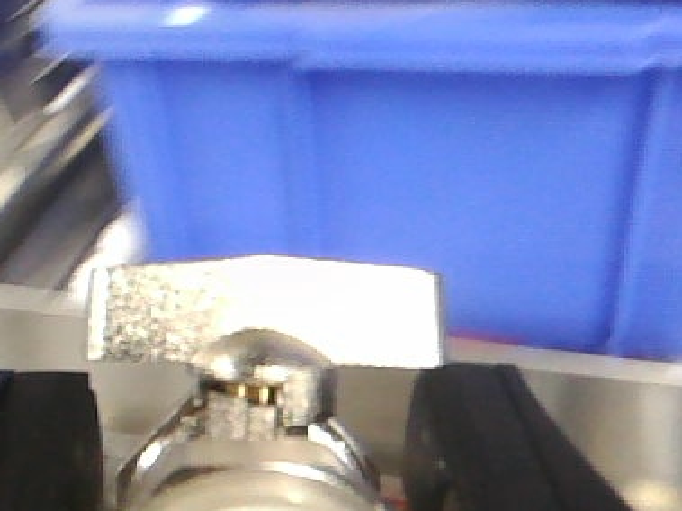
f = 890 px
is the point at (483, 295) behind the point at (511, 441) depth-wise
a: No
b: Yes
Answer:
b
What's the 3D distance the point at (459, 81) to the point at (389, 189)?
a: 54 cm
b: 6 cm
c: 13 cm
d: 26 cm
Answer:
b
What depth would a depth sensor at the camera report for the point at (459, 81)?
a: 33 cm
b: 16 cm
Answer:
a
